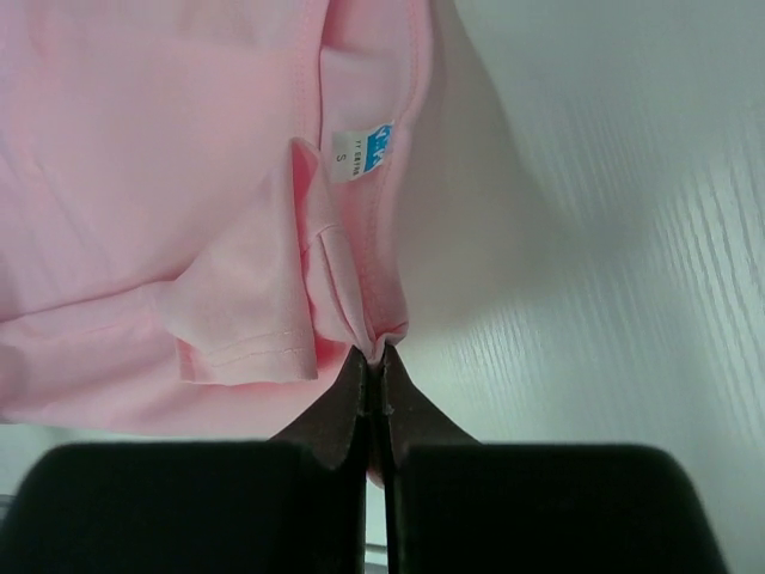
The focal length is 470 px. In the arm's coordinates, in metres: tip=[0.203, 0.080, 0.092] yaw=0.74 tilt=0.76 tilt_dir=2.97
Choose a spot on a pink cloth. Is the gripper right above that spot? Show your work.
Pink cloth: pixel (197, 130)
Where the gripper would land: (400, 334)
Error right in the picture ~ -0.160 m
Error up in the picture ~ 0.073 m
Picture right, in the arm's axes = (cos(yaw), sin(yaw)) = (cos(0.74), sin(0.74)) = (0.738, 0.674)
Picture up, in the arm's axes = (-sin(yaw), cos(yaw)) = (-0.674, 0.738)
Move = error right * picture right + error up * picture up = -0.160 * (0.738, 0.674) + 0.073 * (-0.674, 0.738) = (-0.167, -0.054) m
New position = tip + move = (0.203, 0.080) + (-0.167, -0.054) = (0.036, 0.026) m
Distance to move = sqrt((-0.167)**2 + (-0.054)**2) = 0.176 m
Lined up (within 0.02 m)? 0.176 >= 0.02, so no
